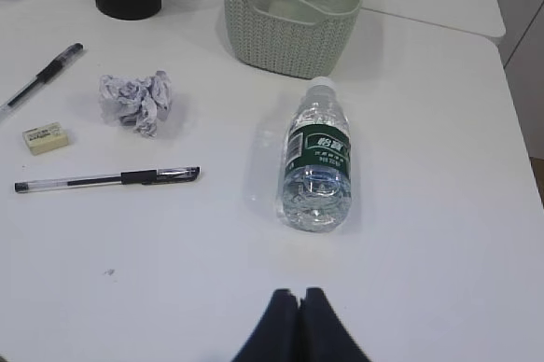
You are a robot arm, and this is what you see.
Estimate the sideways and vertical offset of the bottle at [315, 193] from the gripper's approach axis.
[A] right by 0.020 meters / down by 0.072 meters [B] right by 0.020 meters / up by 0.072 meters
A
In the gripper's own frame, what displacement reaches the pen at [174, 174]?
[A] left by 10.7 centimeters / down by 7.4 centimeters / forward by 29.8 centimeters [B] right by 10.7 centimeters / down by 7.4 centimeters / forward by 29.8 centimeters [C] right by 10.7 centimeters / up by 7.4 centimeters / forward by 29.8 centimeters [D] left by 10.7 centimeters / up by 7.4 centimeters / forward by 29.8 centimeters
A
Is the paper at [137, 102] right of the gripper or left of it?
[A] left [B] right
A
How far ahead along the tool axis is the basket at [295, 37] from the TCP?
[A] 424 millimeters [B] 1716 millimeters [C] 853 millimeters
A
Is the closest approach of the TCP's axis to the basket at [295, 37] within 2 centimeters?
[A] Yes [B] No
B
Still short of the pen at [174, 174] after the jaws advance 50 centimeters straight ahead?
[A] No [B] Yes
A
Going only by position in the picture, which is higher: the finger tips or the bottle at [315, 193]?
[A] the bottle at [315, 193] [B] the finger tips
A
